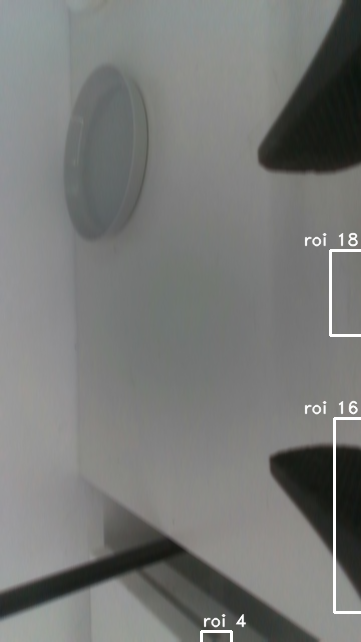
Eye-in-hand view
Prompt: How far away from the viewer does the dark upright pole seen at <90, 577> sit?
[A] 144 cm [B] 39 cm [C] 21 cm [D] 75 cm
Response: B

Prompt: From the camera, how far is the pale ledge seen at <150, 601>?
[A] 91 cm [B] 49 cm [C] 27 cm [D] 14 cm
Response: B

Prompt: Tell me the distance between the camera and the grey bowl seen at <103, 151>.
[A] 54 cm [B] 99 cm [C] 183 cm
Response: A

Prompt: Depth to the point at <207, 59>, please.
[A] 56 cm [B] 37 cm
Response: B

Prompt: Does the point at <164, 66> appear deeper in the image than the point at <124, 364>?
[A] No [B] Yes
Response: A

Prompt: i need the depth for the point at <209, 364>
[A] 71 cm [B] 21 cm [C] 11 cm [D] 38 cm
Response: D

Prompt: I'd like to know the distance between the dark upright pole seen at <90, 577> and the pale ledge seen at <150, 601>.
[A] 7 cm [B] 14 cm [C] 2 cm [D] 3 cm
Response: B

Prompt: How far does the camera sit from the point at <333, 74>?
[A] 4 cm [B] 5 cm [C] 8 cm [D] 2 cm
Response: C

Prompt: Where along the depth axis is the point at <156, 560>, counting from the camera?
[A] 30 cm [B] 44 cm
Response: B

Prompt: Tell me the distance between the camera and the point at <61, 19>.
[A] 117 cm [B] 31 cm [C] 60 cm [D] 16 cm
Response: C

